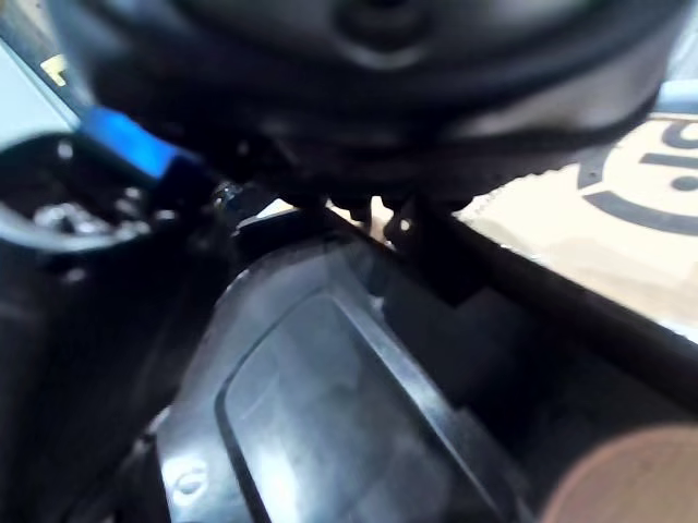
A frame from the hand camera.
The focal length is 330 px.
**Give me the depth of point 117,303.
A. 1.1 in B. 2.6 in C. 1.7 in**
B

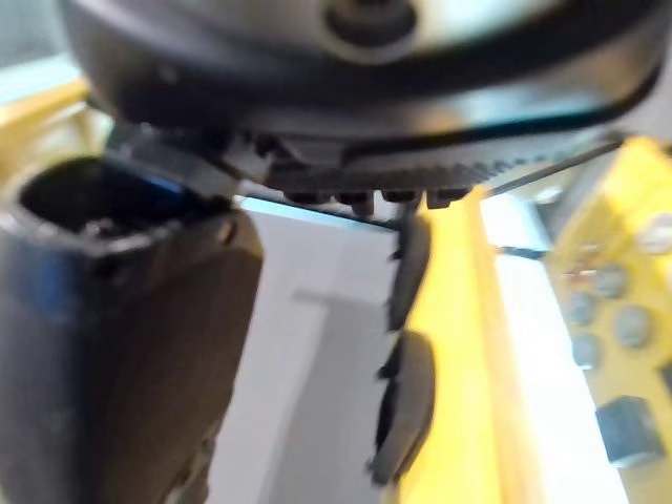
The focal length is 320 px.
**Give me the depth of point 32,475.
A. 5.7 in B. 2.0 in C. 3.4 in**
B

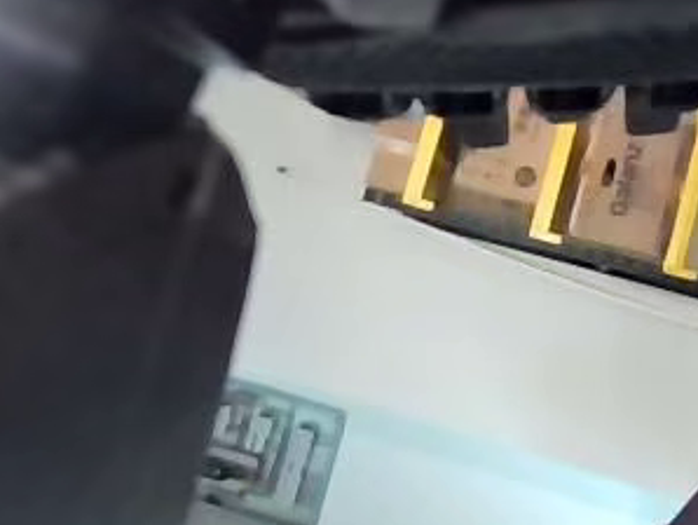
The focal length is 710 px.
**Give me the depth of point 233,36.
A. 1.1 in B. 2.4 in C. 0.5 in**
B

